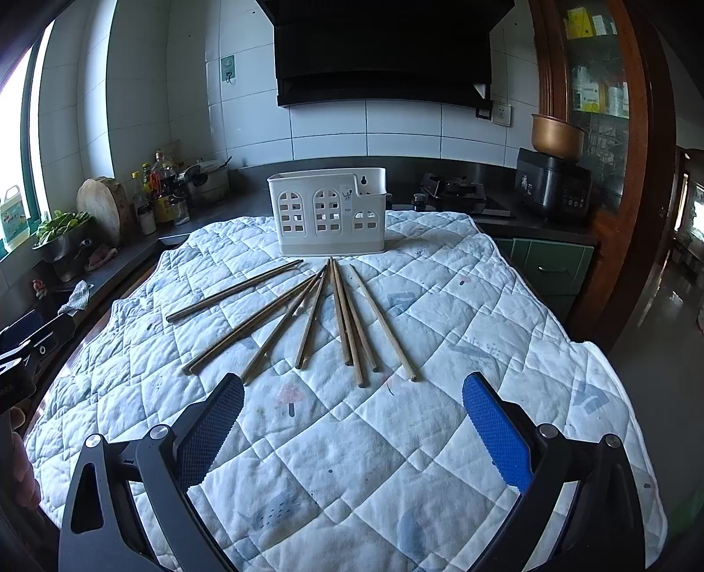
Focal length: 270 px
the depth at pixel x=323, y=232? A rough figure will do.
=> I'd estimate 45 cm.
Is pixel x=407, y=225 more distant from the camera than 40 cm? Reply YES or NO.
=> YES
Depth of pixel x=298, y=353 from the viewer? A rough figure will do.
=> 28 cm from the camera.
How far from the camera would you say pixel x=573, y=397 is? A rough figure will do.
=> I'd say 19 cm.
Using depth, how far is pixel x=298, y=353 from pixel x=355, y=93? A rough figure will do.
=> Approximately 105 cm.
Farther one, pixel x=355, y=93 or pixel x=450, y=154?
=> That's pixel x=450, y=154.
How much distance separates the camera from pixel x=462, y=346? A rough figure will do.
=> Somewhere near 28 cm.
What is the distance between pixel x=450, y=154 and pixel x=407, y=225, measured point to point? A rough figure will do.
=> 74 cm or so.
